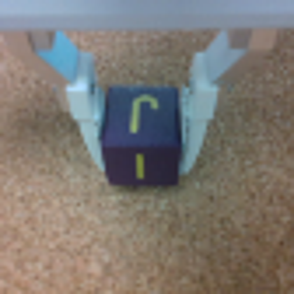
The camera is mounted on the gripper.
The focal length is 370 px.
Query: Could you tell me the width of the block at x=141, y=134? Give it in cm. Tell me briefly.
Result: For the block at x=141, y=134, the width is 3.8 cm.
